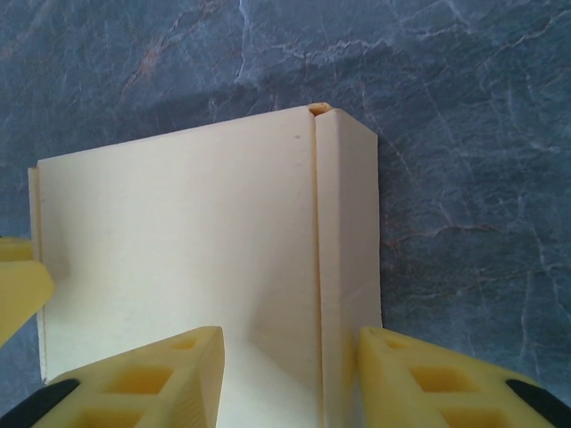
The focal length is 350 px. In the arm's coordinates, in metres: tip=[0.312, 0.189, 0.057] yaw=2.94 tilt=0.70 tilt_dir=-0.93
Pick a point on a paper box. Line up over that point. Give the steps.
Paper box: at (235, 225)
Where the gripper would land: (293, 340)
Offset right in the picture: about -0.020 m
Offset up in the picture: about 0.032 m
Picture right, in the arm's axes = (cos(yaw), sin(yaw)) = (cos(2.94), sin(2.94)) = (-0.980, 0.200)
Picture up, in the arm's axes = (-sin(yaw), cos(yaw)) = (-0.200, -0.980)
Move = offset right * picture right + offset up * picture up = -0.020 * (-0.980, 0.200) + 0.032 * (-0.200, -0.980) = (0.013, -0.035) m
Goal = tip + move = (0.312, 0.189) + (0.013, -0.035) = (0.325, 0.154) m
Length of the move = sqrt(0.013^2 + (-0.035)^2) = 0.037 m
Lined up before moving (within 0.02 m)? 0.037 >= 0.02, so no
